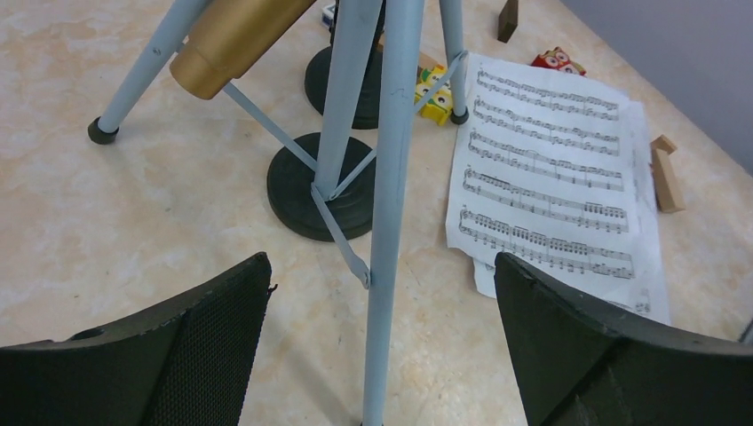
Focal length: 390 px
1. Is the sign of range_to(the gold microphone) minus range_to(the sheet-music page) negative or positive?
negative
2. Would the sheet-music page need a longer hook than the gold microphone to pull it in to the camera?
yes
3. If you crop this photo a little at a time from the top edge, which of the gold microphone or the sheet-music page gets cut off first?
the gold microphone
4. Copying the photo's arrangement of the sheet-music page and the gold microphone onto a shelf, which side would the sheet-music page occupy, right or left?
right
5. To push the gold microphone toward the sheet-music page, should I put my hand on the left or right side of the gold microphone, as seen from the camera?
left
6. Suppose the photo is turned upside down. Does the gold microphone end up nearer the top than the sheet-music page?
no
